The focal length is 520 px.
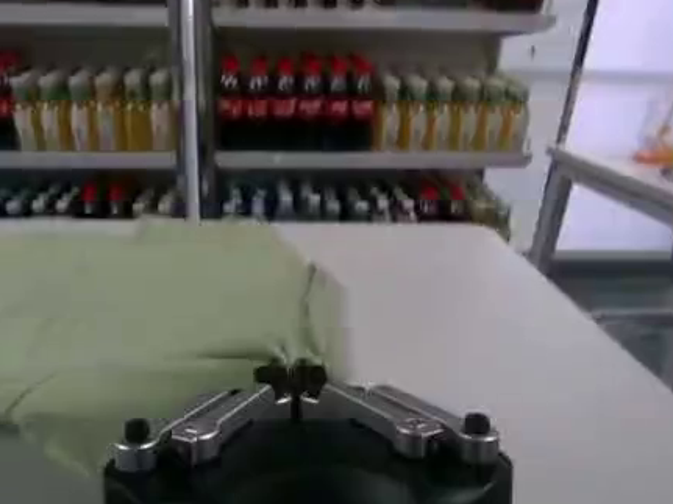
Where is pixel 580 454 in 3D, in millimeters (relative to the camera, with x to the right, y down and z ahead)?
(165, 139, 368)

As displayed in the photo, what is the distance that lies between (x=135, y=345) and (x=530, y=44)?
1904 millimetres

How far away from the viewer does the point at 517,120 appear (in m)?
1.505

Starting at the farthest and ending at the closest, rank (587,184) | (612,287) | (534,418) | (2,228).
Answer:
(612,287)
(587,184)
(2,228)
(534,418)

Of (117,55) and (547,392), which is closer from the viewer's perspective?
(547,392)

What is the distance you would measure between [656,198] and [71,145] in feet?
4.521

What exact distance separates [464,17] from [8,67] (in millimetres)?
1219

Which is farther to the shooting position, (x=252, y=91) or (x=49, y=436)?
(x=252, y=91)

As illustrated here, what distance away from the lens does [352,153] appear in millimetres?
1446

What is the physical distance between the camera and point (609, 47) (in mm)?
2113

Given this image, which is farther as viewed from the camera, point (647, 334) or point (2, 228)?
point (647, 334)

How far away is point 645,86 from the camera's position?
220.0 cm

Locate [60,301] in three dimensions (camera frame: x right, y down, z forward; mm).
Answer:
(-277, 50, 489)

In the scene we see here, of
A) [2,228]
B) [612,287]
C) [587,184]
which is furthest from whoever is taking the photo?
[612,287]

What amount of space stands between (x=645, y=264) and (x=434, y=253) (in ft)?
7.527

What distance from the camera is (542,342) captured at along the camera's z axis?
0.499 m

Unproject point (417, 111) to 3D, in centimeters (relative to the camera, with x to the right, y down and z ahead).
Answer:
(21.6, -38.2, 145.3)

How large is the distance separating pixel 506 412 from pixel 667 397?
0.454ft

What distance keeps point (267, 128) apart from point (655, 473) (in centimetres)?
124.1

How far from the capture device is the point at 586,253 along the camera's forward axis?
2.482 metres

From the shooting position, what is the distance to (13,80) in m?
1.271

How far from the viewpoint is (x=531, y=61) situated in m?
1.948

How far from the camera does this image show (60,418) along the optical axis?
332mm
